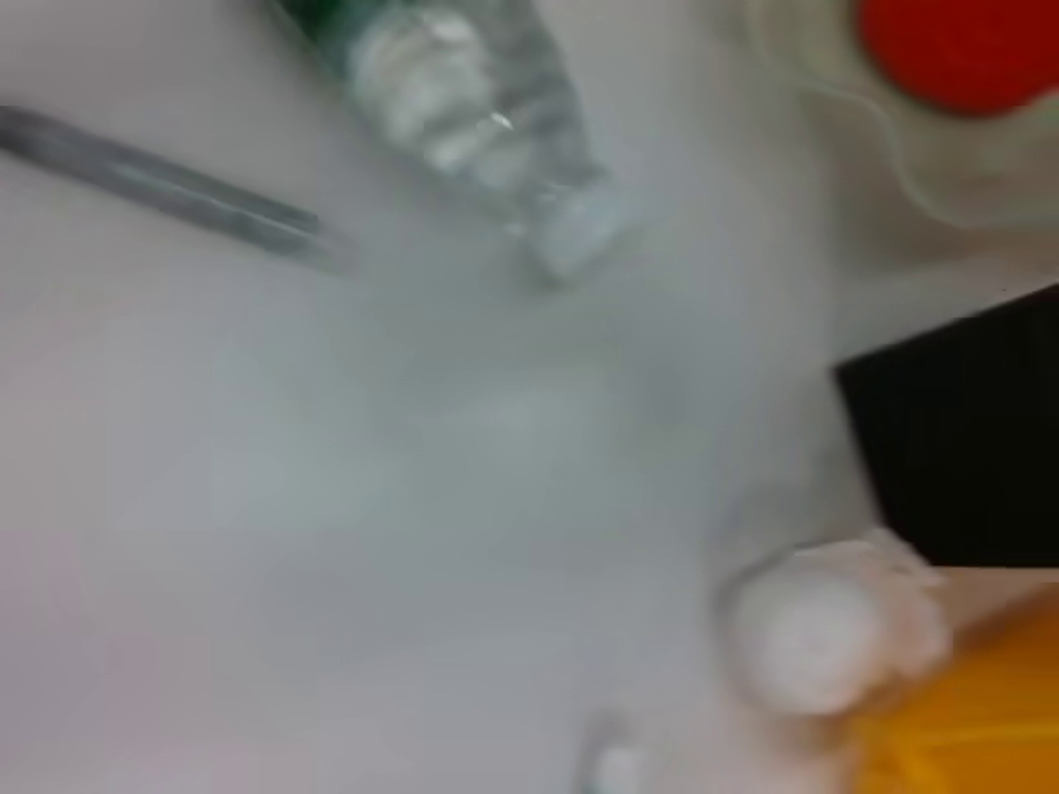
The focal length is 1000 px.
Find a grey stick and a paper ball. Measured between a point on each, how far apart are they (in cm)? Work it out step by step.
Grey stick: at (167, 181), depth ≈ 29.1 cm
Paper ball: at (828, 619), depth ≈ 32.3 cm
Gap in the image plane ≈ 24.0 cm
Depth gap = 32.3 - 29.1 = 3.2 cm
Straight-line distance = √(gap in the image plane² + depth gap²) = √(24.0² + 3.2²) = 24.2 cm
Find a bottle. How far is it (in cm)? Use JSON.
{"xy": [480, 100], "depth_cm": 27.6}
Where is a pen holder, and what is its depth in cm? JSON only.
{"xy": [970, 432], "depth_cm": 28.0}
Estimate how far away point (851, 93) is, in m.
0.356
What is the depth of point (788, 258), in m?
0.341
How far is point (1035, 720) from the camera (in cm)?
27.9
